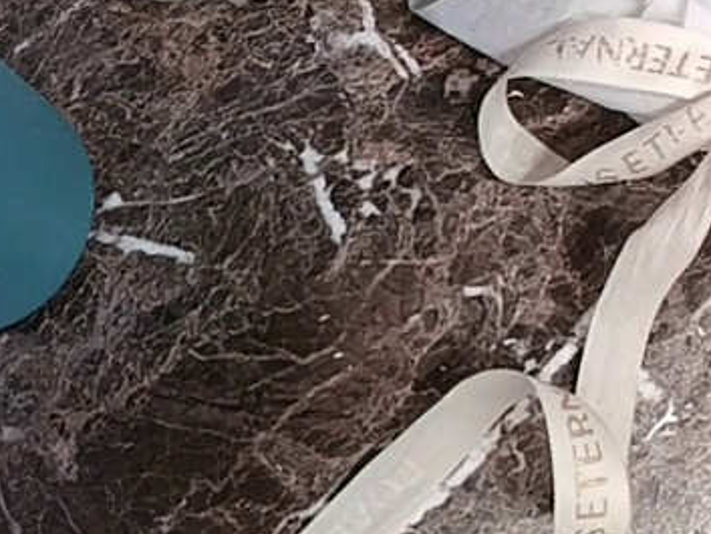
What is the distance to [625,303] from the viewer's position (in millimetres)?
233

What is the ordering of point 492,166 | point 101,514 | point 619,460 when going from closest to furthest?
point 619,460 → point 101,514 → point 492,166

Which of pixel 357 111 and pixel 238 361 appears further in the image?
pixel 357 111

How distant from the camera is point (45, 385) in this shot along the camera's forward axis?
0.241 meters

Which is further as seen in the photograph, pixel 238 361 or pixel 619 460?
pixel 238 361

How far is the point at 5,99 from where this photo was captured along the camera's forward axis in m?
0.187

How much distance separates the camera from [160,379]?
0.241 metres

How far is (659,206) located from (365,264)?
0.385ft

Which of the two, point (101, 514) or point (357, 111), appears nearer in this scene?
point (101, 514)

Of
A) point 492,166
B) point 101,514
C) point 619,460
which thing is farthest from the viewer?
point 492,166

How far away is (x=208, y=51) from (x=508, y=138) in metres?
0.126

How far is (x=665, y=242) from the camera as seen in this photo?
0.229m

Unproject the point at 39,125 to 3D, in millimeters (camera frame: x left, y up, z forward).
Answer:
(104, 47, 209)

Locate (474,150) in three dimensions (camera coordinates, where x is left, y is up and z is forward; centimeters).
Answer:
(-4.5, 4.4, 25.9)

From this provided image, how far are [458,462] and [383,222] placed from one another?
0.090 metres

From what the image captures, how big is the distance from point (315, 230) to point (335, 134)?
0.128ft

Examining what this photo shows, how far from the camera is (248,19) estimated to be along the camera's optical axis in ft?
0.898

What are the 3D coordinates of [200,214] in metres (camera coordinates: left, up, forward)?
(0.058, 0.020, 0.254)

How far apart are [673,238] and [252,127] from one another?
0.533 feet

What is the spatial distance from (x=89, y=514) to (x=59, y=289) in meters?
0.087

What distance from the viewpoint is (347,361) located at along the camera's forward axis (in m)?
0.242

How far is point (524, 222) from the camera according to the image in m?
0.252

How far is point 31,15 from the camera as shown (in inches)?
10.94
